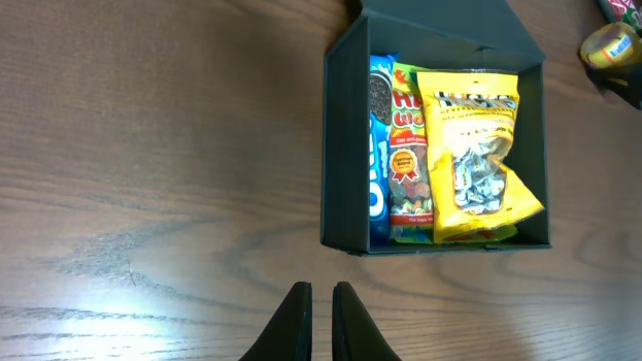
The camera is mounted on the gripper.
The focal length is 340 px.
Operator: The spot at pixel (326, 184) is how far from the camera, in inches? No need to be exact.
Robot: 12 inches.
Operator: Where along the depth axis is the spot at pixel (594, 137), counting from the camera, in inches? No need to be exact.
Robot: 19 inches.
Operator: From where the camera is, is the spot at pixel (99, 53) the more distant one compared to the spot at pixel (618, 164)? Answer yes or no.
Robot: No.
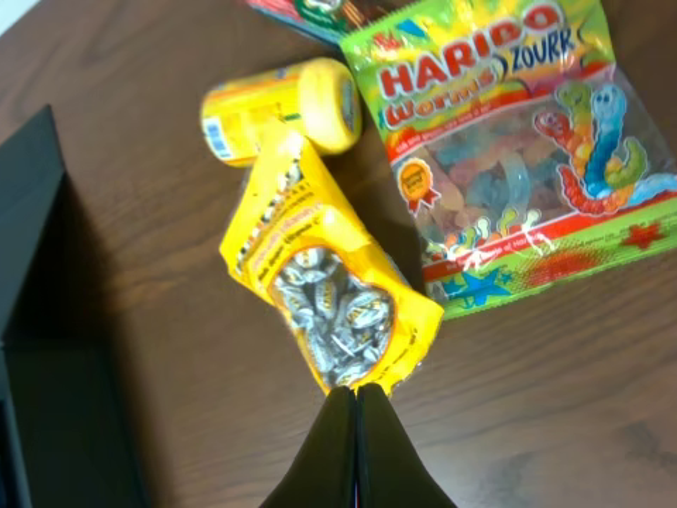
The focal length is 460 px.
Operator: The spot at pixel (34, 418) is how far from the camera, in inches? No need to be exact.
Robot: 12 inches.
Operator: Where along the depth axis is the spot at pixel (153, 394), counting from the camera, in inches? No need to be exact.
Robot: 14 inches.
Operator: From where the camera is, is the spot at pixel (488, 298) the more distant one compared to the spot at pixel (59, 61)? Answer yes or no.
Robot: No.
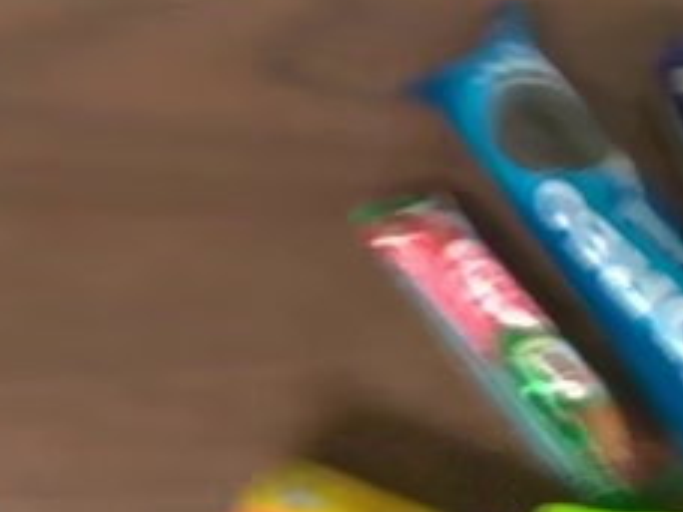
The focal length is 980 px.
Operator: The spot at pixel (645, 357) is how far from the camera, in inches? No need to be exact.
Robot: 13 inches.
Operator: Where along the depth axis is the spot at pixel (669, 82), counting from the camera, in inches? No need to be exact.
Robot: 14 inches.
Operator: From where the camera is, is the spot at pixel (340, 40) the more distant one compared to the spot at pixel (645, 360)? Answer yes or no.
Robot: Yes.
